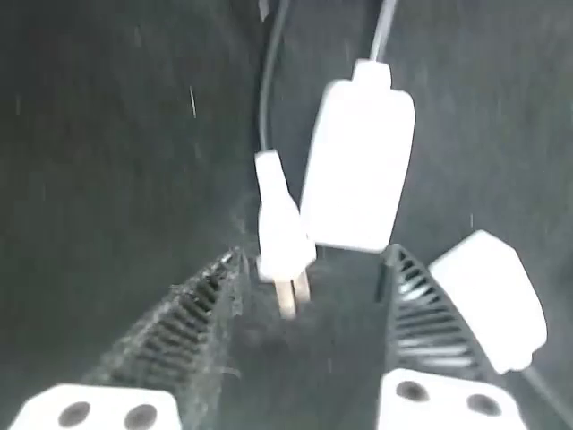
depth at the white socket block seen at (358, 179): 0.135 m.
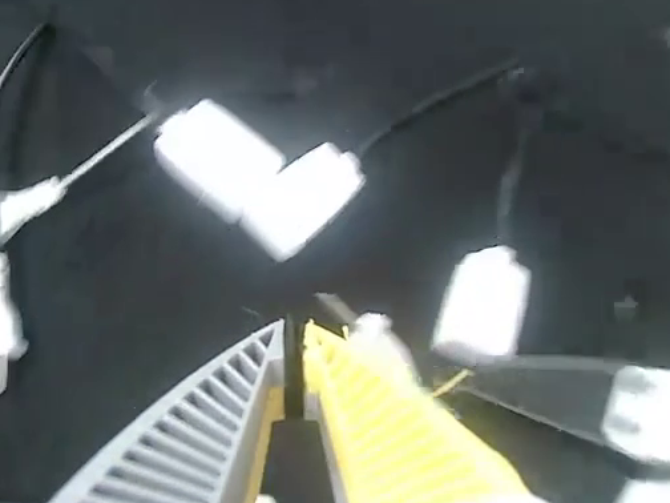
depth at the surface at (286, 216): 0.273 m.
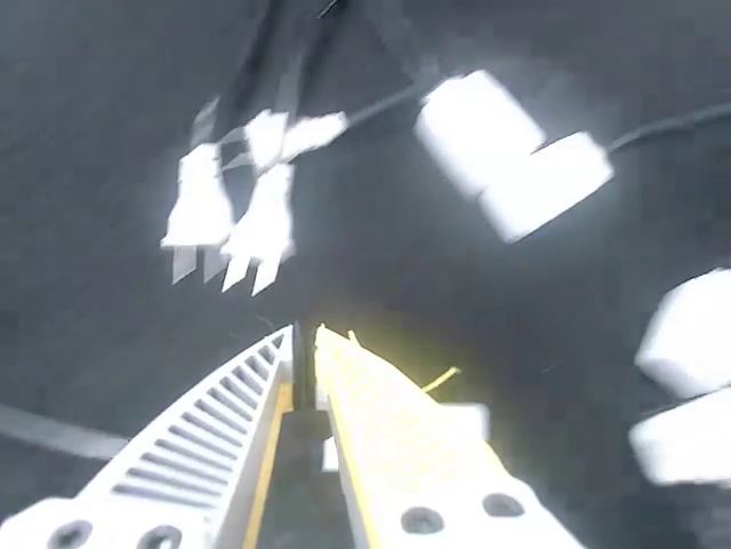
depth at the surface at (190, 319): 0.215 m.
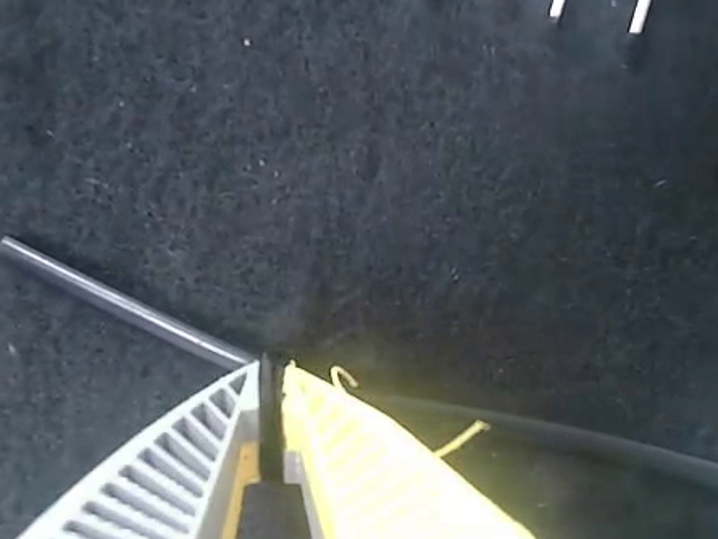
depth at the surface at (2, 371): 0.127 m.
